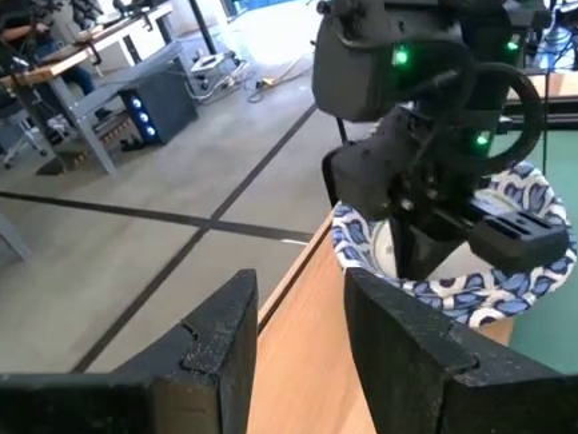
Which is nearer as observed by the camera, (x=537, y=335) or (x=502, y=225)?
(x=502, y=225)

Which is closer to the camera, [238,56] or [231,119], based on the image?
[231,119]

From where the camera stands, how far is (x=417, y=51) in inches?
9.17

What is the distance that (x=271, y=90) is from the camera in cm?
343.8

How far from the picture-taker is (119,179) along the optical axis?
9.866ft

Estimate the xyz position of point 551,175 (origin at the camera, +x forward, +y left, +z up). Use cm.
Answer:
(52.7, -30.9, 4.9)

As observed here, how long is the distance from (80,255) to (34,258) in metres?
0.391

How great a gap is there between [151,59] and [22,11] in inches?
36.25

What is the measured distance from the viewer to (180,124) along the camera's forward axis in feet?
10.860

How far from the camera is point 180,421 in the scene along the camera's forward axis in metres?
0.042

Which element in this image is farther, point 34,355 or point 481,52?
point 34,355

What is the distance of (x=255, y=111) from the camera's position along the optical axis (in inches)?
126.21

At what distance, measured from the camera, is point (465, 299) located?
11.82 inches

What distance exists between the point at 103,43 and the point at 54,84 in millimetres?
455

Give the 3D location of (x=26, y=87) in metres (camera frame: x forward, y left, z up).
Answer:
(2.921, 1.868, 0.921)

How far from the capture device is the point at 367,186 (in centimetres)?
28.8

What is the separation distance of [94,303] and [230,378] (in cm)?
215.8
